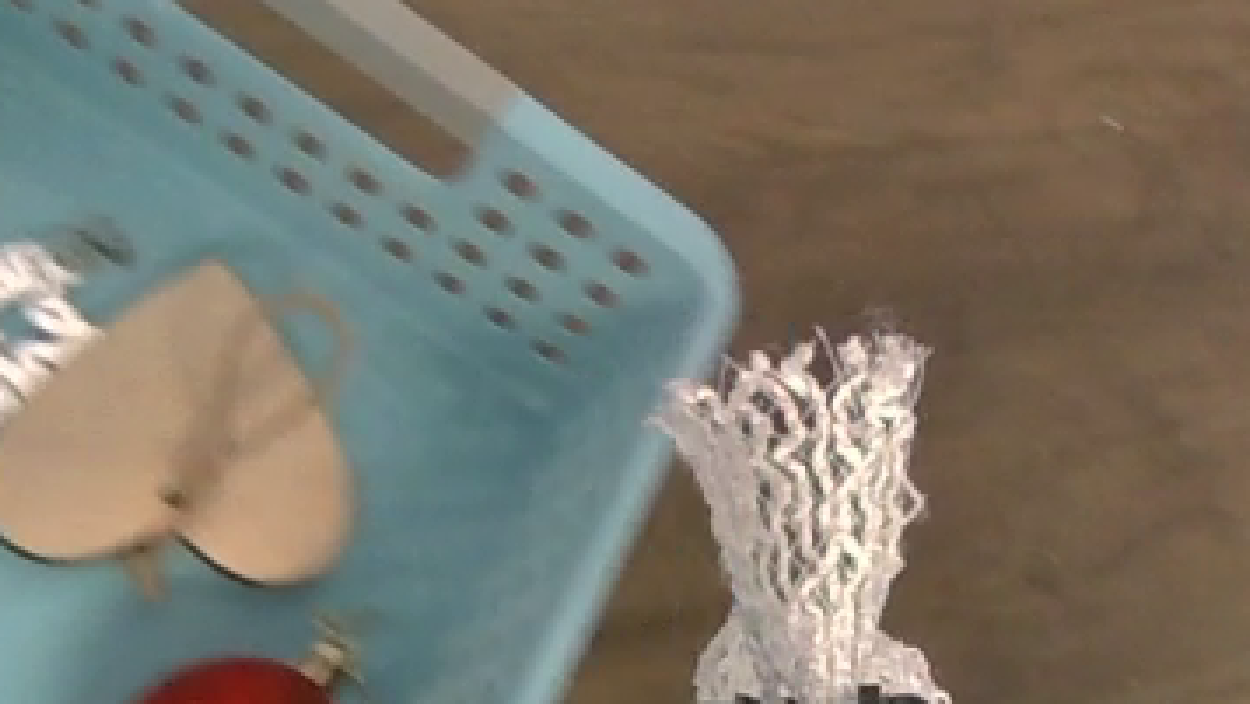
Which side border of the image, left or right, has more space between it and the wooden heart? right
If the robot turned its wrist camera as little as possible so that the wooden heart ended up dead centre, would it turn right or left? left
